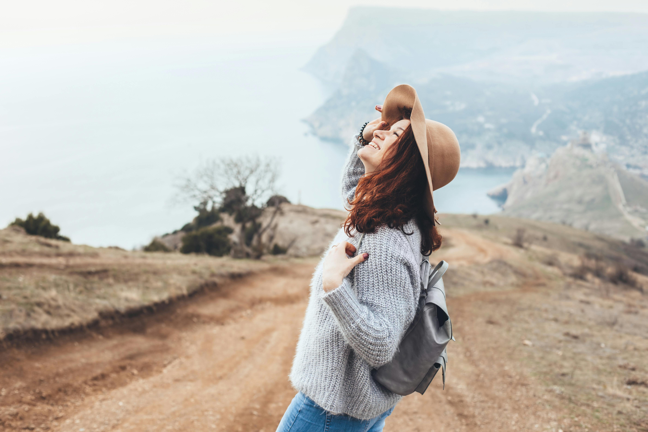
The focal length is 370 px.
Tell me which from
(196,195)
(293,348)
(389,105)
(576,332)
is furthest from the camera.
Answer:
(196,195)

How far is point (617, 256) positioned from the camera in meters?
34.9

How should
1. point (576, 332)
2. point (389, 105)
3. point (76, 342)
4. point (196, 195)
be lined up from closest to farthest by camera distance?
1. point (389, 105)
2. point (76, 342)
3. point (576, 332)
4. point (196, 195)

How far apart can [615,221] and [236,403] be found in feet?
267

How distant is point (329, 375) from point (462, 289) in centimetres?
1486

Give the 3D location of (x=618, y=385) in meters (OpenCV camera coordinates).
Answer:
(5.79, 3.32, 7.34)

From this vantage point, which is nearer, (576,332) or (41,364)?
(41,364)

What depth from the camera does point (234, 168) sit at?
20562 mm

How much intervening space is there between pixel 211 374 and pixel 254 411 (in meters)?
1.67

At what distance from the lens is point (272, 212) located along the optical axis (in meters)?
29.4

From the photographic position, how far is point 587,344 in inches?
388

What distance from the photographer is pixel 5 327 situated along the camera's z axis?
6.60 metres

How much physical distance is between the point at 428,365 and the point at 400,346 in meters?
0.15

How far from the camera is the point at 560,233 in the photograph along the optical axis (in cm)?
3934

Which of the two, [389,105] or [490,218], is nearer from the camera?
[389,105]

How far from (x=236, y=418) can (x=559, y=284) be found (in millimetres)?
18133

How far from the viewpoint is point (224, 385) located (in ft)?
22.6

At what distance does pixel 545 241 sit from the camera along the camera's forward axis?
3400 centimetres

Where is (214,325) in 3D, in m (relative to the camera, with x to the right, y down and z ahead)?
(-2.84, 2.86, 9.74)

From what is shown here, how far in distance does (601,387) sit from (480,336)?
3.41 metres

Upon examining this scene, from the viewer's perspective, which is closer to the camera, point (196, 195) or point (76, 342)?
point (76, 342)

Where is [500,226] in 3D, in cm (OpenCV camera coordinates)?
(1715, 106, 3631)

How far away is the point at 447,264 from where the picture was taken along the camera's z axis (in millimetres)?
1877
